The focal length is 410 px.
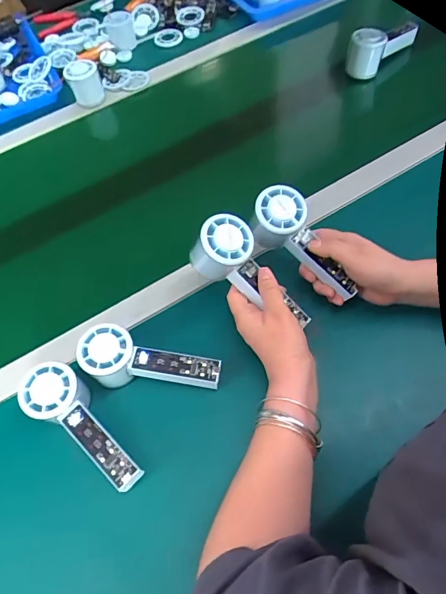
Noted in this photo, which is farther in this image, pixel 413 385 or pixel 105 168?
pixel 105 168

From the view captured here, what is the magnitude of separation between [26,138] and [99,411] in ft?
1.780

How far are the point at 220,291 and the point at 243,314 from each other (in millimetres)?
83

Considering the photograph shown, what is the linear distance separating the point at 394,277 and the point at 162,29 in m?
0.831

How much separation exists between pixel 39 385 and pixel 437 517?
363 mm

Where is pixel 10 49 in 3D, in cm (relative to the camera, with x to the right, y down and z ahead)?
(-45.7, -53.3, 88.2)

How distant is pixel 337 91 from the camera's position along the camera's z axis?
735 mm

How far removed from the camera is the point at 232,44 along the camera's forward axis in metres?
0.879

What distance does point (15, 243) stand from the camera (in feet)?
2.096

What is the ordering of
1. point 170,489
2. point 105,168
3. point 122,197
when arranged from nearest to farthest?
point 170,489 < point 122,197 < point 105,168

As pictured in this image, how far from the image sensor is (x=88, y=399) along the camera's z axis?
467 millimetres

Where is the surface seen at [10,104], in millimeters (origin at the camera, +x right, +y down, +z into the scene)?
(-401, -363, 775)

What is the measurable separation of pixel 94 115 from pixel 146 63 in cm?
17.2

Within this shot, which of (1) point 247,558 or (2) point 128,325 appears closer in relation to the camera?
(1) point 247,558

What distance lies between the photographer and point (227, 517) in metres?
0.349

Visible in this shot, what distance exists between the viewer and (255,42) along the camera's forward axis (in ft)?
2.877

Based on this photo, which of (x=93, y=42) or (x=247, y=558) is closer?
(x=247, y=558)

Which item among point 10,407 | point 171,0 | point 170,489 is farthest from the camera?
point 171,0

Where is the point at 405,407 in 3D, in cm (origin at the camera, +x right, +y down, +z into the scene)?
(20.6, 12.6, 46.5)

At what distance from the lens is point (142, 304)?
0.524 metres

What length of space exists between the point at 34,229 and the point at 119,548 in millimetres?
474

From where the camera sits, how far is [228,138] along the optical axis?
696 millimetres

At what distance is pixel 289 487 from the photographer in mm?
358
